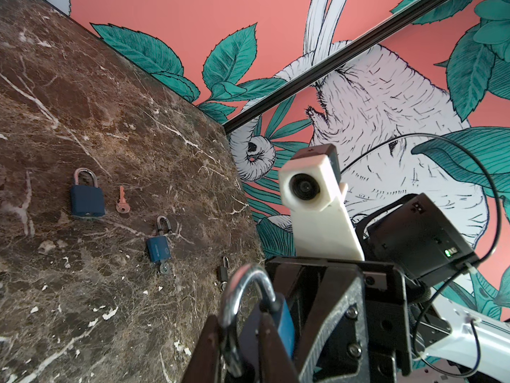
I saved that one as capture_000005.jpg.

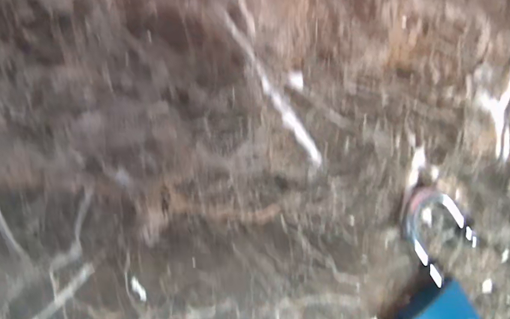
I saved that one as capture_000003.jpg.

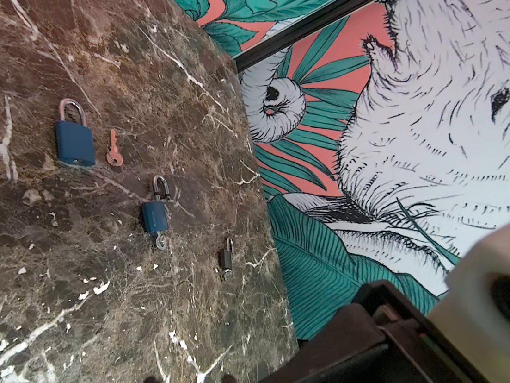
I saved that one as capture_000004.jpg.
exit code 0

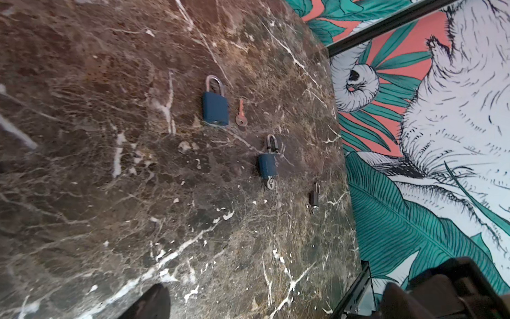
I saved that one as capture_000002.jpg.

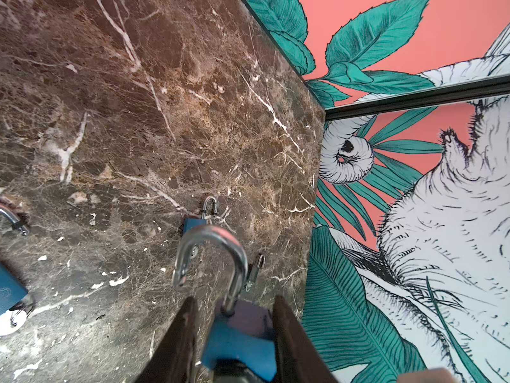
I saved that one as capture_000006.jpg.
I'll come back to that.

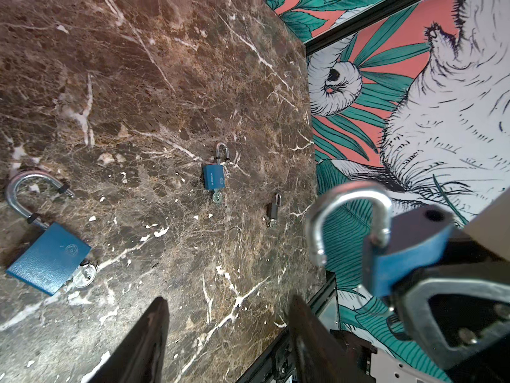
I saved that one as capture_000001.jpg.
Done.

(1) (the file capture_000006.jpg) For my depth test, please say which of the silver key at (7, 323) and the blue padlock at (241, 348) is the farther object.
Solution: The silver key
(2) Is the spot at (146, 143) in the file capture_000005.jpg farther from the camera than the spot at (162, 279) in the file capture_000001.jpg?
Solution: Yep
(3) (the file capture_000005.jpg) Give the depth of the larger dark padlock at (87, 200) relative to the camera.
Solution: 296 millimeters
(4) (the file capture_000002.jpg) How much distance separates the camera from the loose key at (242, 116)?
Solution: 364 millimeters
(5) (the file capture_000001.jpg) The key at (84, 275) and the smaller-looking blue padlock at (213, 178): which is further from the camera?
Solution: The smaller-looking blue padlock
